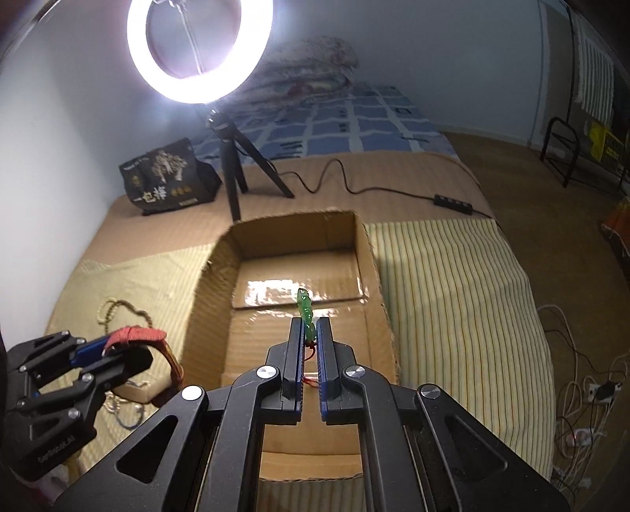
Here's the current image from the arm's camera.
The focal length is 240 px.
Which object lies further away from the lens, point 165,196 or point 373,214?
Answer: Farther: point 165,196
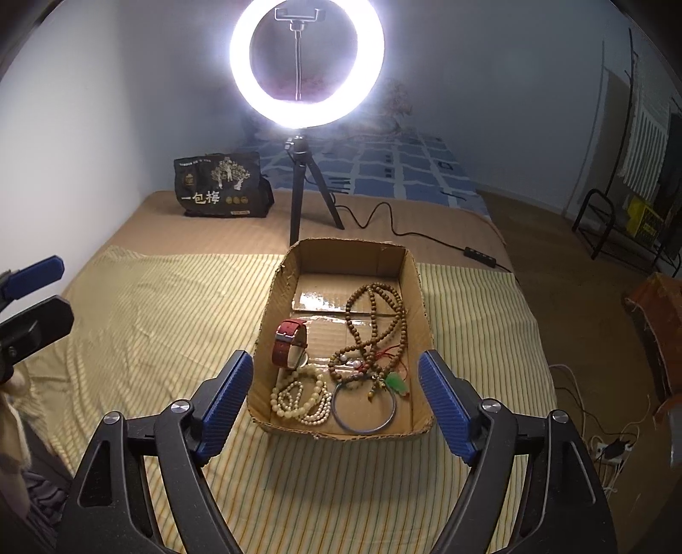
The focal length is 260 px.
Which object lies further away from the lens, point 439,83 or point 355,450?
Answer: Farther: point 439,83
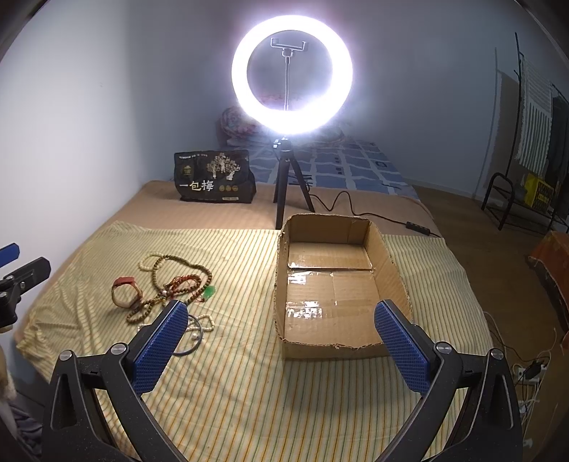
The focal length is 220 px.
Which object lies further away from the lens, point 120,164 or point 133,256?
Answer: Farther: point 120,164
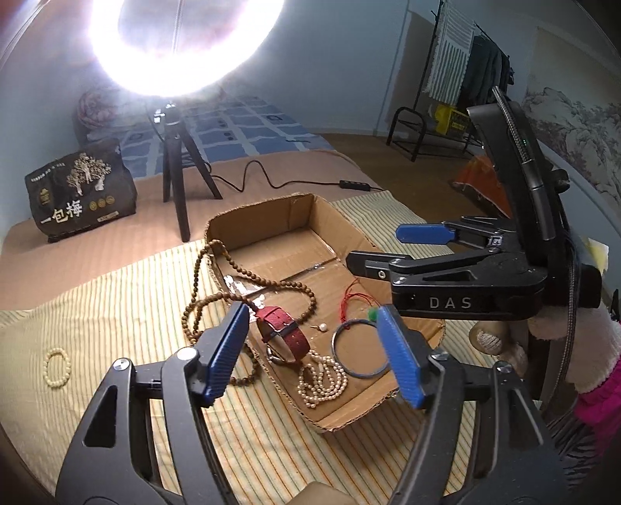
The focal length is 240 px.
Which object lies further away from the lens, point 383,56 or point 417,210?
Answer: Farther: point 383,56
